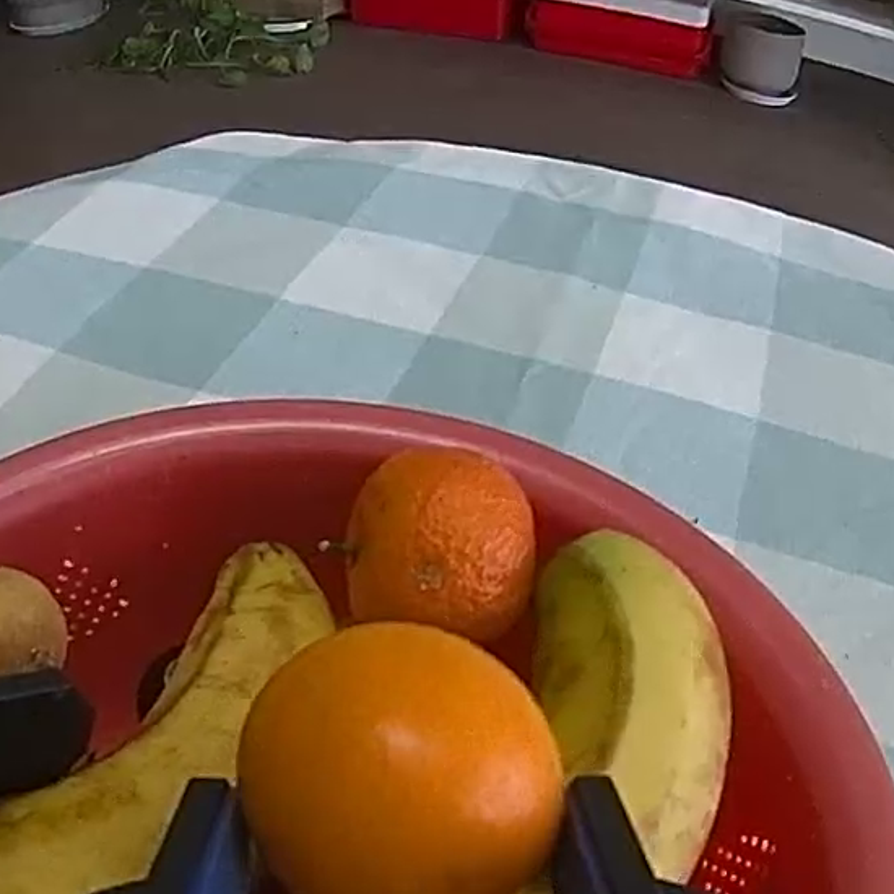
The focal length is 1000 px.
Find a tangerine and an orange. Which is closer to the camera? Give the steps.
Tangerine: at (442, 548), depth ~ 16.2 cm
Orange: at (402, 779), depth ~ 10.2 cm
Comparison: 10.2 < 16.2
Closer to the camera: orange
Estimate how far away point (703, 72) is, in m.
1.738
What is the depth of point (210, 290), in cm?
32.9
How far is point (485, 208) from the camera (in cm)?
37.3
